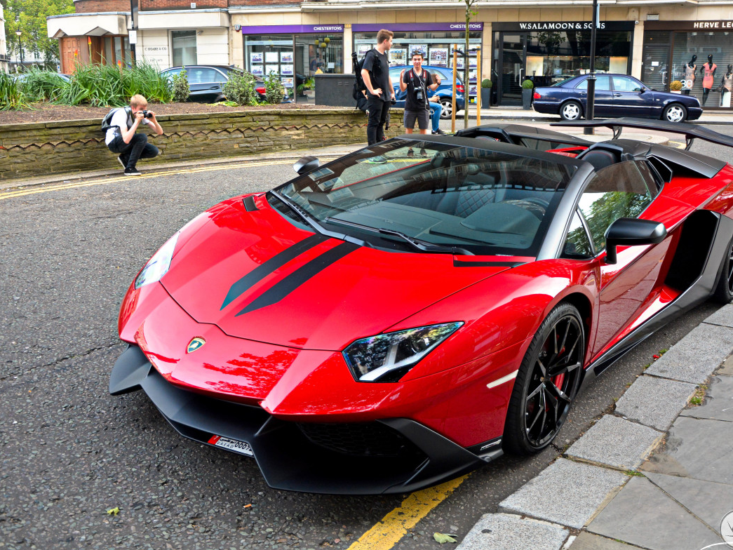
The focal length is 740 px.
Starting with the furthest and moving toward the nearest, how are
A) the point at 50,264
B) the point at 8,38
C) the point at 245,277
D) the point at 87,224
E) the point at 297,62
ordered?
the point at 8,38, the point at 297,62, the point at 87,224, the point at 50,264, the point at 245,277

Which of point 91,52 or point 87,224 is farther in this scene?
point 91,52

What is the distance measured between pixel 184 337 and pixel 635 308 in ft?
7.75

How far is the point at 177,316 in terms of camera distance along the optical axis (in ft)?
9.61

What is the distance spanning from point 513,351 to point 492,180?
3.69 feet

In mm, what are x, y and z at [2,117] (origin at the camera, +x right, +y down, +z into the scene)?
(-4998, -2163, 10194)

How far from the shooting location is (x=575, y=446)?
10.4 ft

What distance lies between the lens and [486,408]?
106 inches

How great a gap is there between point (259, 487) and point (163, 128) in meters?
9.28

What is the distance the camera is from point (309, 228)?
3.45m

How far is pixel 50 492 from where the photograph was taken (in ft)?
8.75

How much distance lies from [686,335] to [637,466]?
1768mm

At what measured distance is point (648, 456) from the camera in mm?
3080

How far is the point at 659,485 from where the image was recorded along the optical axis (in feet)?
9.29

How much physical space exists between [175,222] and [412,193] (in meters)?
3.96

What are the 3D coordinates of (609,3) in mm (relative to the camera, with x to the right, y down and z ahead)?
(9663, -10793, 29301)

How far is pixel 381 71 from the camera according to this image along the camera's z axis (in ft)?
35.6

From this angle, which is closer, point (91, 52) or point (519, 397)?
point (519, 397)

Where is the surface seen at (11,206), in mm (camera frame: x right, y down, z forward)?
(-3716, -716, 7774)

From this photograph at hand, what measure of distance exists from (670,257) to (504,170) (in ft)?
4.20

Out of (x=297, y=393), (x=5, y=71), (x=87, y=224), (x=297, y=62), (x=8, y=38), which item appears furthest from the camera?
(x=8, y=38)

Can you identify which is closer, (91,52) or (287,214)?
(287,214)

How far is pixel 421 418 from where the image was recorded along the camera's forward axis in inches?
98.2
